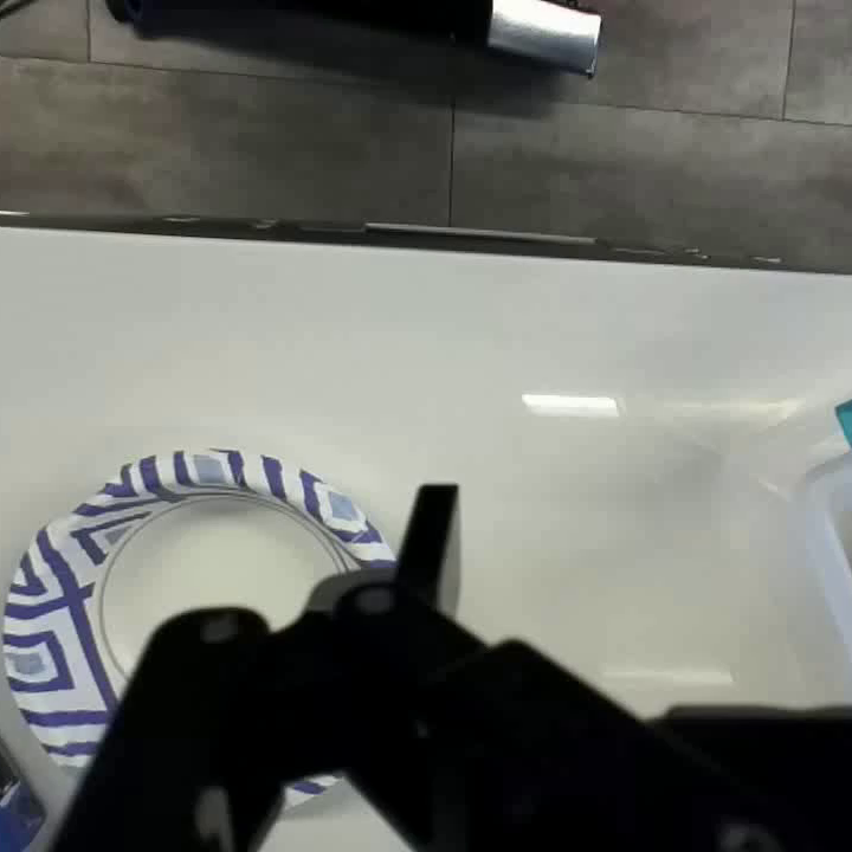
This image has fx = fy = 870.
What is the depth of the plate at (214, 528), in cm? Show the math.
True size: about 13.8 cm
Edge pixels: (8, 679), (317, 477)
Size in pixels = sqrt((317 - 8)^2 + (679 - 477)^2) = 369 px
Depth = focal length * true size / size in pixels = 870 * 13.8 / 369 = 32.5 cm
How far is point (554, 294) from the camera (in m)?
0.363
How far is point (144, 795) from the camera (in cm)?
8.2
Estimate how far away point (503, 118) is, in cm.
111.6
